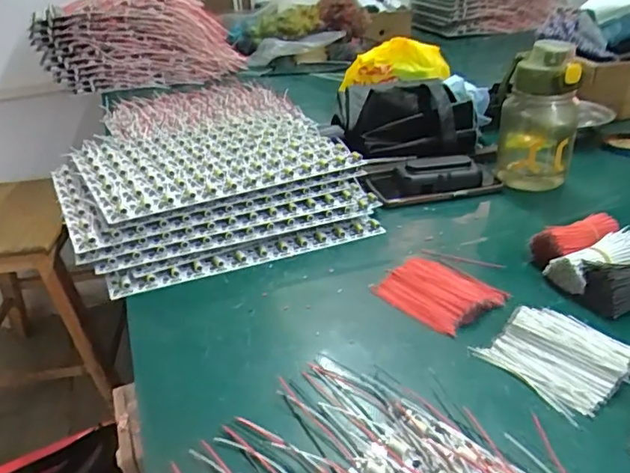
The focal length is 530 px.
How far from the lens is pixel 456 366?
1.298 feet

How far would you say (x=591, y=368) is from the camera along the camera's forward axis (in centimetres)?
37.5

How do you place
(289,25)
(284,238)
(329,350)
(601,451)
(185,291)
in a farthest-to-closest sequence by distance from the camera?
(289,25)
(284,238)
(185,291)
(329,350)
(601,451)

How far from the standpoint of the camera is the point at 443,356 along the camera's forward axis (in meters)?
0.40

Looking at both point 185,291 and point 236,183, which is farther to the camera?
point 236,183

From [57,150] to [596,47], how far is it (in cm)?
117.2

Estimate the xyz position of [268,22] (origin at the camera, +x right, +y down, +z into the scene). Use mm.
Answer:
(-108, -505, 1249)

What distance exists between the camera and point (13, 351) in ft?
4.93

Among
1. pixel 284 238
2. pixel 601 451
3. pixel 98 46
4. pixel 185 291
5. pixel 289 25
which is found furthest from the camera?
pixel 289 25

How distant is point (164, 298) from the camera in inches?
19.05

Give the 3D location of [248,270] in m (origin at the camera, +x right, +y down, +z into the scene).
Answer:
(-0.066, 0.034, 0.524)

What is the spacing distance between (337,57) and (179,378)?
103.0cm

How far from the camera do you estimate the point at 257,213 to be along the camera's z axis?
55.2 cm

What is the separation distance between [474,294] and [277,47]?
3.081 ft

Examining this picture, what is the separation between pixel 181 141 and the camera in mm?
687

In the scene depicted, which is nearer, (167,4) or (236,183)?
(236,183)

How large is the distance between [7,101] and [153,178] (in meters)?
0.92

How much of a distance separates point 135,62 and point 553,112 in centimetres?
86.5

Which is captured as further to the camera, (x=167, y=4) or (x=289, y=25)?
(x=289, y=25)

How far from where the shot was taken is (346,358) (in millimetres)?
407

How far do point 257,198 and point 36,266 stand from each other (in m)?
0.71

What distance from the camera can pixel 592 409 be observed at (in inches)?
14.09

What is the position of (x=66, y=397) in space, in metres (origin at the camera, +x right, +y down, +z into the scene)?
(-0.611, 0.396, 1.302)
